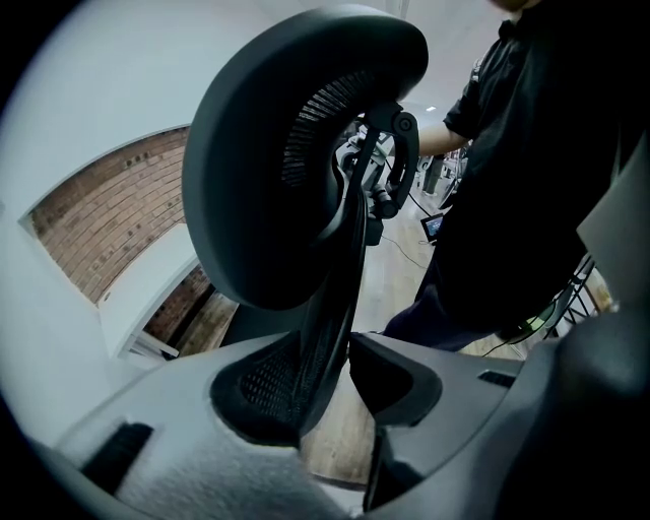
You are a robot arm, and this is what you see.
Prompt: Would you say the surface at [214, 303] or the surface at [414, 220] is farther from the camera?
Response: the surface at [414, 220]

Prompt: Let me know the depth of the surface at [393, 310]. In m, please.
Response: roughly 1.17 m

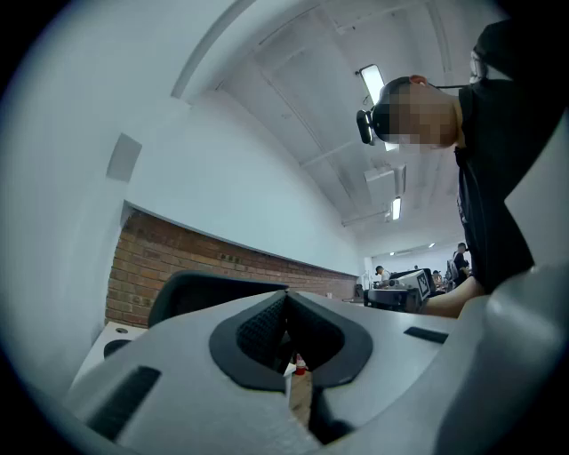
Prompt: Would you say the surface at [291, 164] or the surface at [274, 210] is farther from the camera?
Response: the surface at [291, 164]

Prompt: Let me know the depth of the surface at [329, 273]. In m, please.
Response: roughly 2.59 m

